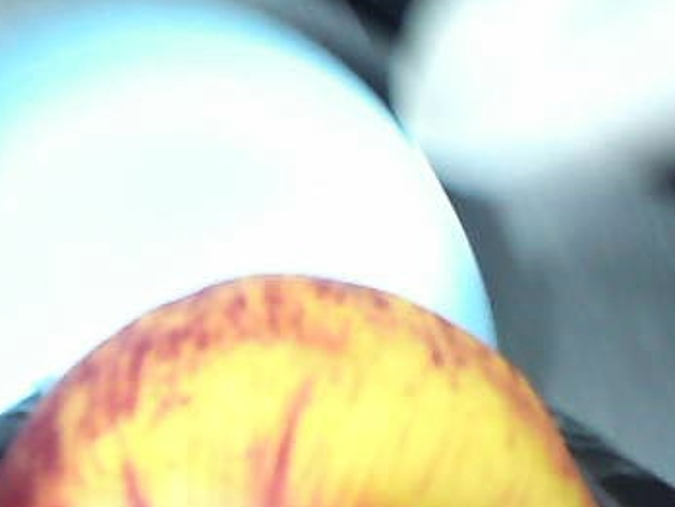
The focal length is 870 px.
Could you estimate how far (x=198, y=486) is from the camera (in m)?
0.071

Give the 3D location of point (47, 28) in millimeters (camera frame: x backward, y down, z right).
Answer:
(-277, -73, -94)

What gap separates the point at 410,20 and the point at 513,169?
52mm

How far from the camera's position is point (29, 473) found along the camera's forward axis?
0.077 metres

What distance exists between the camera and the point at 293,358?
0.077 m

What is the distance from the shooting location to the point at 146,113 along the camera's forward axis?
0.261 m

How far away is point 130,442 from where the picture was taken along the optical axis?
0.073 metres

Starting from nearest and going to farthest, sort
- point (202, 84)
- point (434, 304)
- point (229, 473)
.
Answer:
point (229, 473) < point (434, 304) < point (202, 84)

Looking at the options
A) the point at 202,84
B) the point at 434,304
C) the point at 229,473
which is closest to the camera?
the point at 229,473

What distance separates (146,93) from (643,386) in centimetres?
16.4

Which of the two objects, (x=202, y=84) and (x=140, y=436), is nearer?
(x=140, y=436)

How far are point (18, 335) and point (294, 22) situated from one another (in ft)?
0.421

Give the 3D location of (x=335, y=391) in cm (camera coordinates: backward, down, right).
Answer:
(-7.6, 1.2, 0.0)

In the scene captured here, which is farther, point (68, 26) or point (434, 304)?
point (68, 26)

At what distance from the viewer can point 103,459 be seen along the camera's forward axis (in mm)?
73

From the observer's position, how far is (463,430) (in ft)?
0.252

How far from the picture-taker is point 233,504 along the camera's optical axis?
0.071 meters

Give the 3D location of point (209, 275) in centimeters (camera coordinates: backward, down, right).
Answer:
(-25.5, 0.7, -3.8)

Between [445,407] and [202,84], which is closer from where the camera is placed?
[445,407]

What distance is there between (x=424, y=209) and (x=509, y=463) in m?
0.160

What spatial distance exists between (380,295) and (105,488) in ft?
0.108

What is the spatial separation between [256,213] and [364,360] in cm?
17.9

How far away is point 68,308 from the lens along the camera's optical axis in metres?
0.261
